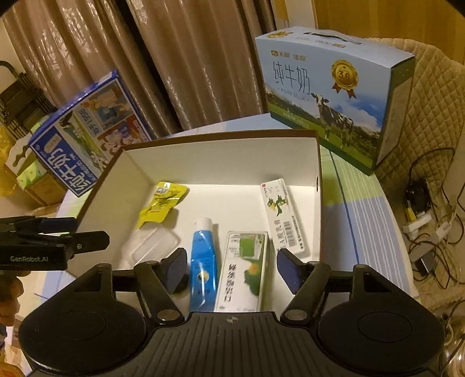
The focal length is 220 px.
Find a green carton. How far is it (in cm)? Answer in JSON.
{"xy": [243, 270], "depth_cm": 26.3}
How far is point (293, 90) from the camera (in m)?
0.36
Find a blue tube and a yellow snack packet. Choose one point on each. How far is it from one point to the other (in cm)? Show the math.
Blue tube: at (203, 261), depth ~ 30.2 cm
Yellow snack packet: at (161, 203), depth ~ 38.5 cm
Gap across the image ~ 12.0 cm
Depth gap = 38.5 - 30.2 = 8.3 cm
Total distance = sqrt(gap across the image**2 + depth gap**2) = sqrt(12.0**2 + 8.3**2) = 14.6 cm
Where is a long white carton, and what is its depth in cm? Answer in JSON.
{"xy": [282, 215], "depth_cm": 29.9}
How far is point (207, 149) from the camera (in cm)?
32.6
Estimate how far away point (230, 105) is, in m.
1.41
